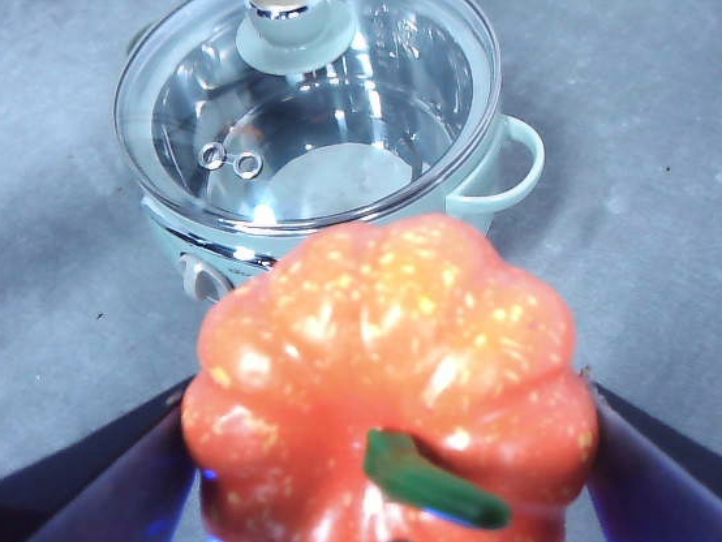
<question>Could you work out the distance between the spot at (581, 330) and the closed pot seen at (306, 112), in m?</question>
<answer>0.282</answer>
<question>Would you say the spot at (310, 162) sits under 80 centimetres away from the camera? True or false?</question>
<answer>True</answer>
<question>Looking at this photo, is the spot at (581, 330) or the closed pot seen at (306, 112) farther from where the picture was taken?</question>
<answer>closed pot seen at (306, 112)</answer>
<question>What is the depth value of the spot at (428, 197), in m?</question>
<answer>0.322</answer>
